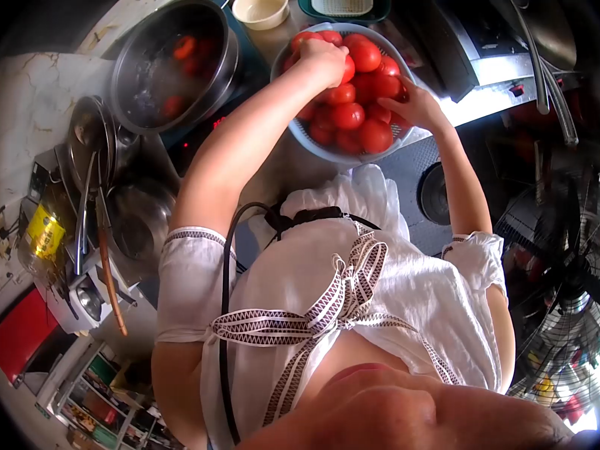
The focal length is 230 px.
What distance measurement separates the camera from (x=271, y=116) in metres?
0.23

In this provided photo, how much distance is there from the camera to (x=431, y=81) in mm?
461

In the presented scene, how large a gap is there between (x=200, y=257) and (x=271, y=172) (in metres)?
0.42

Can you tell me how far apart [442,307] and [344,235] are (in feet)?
0.44

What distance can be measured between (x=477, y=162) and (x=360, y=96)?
4.377 feet

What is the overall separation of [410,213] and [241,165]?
4.239ft

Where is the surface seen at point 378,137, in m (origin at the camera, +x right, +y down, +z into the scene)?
(0.142, -0.160, 0.383)

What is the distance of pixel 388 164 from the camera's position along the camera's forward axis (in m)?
1.23

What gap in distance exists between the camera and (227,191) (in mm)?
236

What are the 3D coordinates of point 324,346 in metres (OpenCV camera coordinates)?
(0.018, 0.091, 0.156)

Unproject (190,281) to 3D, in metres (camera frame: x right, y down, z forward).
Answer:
(-0.094, 0.048, 0.178)

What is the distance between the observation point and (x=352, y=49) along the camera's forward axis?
323mm

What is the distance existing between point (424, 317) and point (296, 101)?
26.3 cm

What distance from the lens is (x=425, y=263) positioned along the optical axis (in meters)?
0.20

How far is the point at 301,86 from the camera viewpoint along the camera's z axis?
234 mm

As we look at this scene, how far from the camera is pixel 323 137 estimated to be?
1.550 ft

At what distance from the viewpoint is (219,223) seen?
0.738 ft
